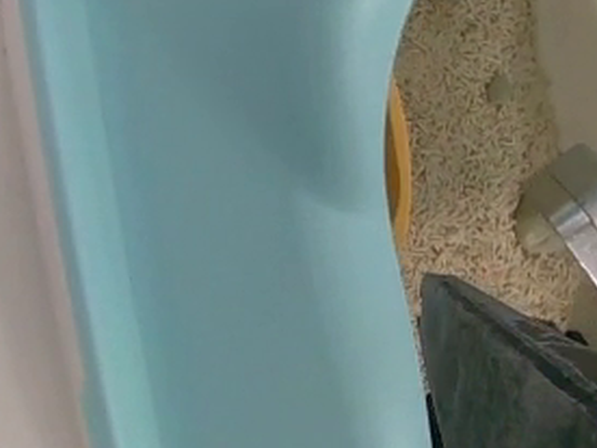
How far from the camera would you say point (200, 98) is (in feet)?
0.57

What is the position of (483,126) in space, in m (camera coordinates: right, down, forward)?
(0.087, -0.047, 0.416)

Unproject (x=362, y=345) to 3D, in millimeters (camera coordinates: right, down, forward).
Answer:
(12, 24, 172)

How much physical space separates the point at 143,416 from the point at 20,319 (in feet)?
0.31

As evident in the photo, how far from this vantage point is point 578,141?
45.3 cm

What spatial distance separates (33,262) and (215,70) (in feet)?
0.48

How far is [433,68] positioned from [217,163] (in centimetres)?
23.8

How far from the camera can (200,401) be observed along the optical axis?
20.0 cm

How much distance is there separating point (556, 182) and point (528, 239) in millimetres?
195

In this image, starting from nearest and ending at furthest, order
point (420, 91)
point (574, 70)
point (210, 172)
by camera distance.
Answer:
point (210, 172), point (420, 91), point (574, 70)

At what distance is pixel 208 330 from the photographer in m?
0.19

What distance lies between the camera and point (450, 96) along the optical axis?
1.314 feet

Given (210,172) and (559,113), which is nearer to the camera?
(210,172)

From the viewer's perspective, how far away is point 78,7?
0.19 meters

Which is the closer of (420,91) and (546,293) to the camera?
(420,91)

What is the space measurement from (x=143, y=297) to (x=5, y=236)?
0.10m

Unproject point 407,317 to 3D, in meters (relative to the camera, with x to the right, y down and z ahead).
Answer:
(0.021, 0.019, 0.176)

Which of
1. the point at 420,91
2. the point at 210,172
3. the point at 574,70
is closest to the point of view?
the point at 210,172

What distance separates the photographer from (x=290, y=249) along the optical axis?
0.558 feet

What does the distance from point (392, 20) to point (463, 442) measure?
7.4 cm

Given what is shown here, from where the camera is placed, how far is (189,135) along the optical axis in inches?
6.99

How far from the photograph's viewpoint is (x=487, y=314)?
0.13m
